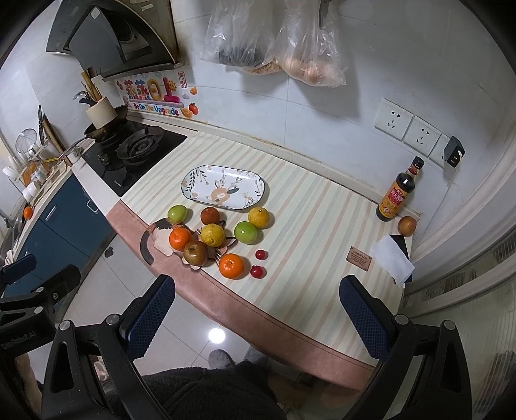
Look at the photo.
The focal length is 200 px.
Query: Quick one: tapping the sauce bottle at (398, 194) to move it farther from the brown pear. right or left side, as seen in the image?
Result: left
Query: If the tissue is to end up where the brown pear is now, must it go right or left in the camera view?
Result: left
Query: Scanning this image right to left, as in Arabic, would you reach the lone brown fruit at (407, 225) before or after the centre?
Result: before
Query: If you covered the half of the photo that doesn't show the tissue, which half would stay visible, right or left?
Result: right
